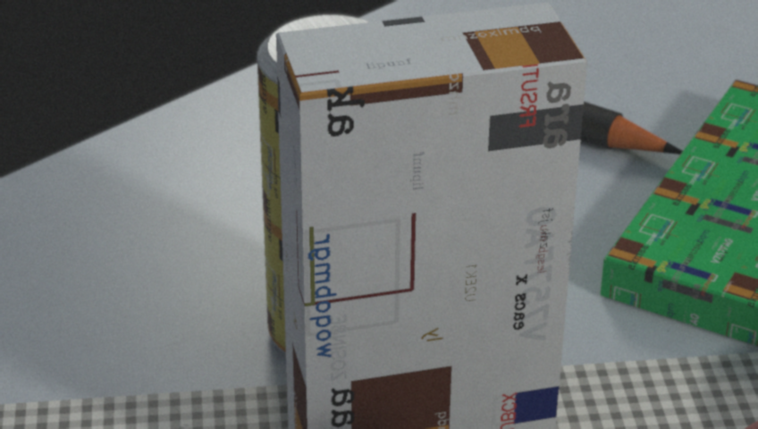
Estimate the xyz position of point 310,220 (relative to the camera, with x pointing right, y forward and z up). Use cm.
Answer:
(-2.2, 56.0, -0.2)

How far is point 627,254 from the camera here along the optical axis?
28.57 inches

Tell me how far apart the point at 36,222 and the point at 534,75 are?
307 millimetres

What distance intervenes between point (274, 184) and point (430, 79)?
0.130 m

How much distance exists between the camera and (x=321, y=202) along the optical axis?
0.557 m

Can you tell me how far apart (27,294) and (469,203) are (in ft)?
0.800

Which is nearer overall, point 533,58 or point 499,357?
point 533,58

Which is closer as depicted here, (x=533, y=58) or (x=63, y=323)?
(x=533, y=58)

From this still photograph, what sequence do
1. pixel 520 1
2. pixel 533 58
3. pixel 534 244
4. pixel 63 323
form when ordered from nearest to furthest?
1. pixel 533 58
2. pixel 534 244
3. pixel 63 323
4. pixel 520 1

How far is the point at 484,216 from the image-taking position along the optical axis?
1.889ft

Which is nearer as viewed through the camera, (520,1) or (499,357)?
(499,357)

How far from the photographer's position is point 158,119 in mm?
847

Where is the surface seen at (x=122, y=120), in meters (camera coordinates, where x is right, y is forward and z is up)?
(-0.291, 2.002, 0.107)

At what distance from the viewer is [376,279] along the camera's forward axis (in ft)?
1.903

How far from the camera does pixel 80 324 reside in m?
0.719

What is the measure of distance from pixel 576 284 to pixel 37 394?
0.227m

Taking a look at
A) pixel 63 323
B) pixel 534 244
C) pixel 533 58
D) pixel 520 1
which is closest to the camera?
pixel 533 58

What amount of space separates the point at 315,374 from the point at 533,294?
0.259ft

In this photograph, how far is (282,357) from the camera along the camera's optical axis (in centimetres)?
70.4

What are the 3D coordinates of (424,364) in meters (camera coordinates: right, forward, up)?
(0.016, 0.607, -0.052)

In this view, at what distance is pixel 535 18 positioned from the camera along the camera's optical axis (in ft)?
1.872

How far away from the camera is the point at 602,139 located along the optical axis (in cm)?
81.9
